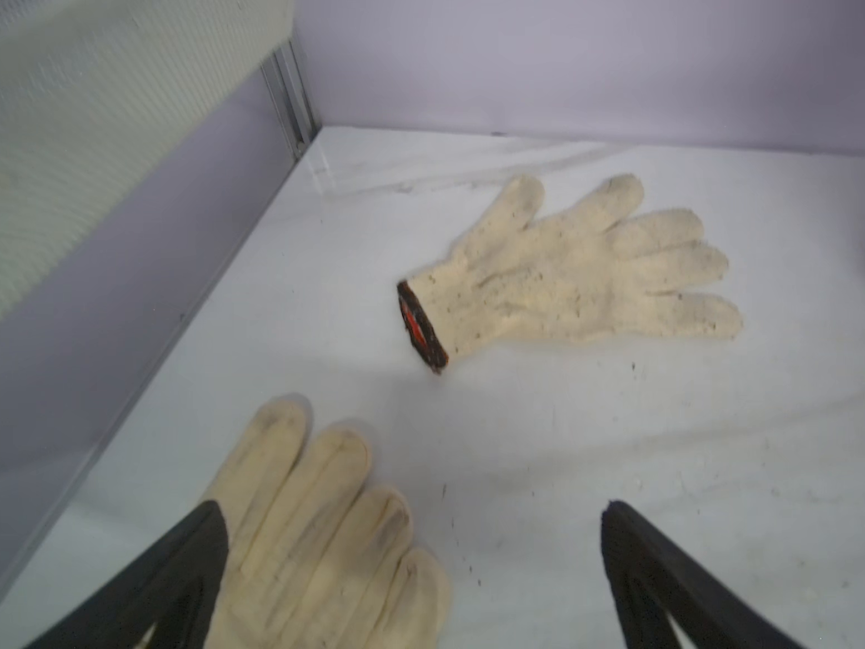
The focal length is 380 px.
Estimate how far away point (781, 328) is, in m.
0.223
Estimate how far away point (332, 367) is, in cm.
24.2
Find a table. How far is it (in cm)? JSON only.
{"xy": [644, 444], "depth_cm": 19.7}
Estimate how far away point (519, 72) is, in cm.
35.0
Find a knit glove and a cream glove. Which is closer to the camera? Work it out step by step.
Knit glove: at (575, 270), depth ≈ 25.5 cm
Cream glove: at (320, 530), depth ≈ 18.3 cm
Comparison: 18.3 < 25.5
Closer to the camera: cream glove
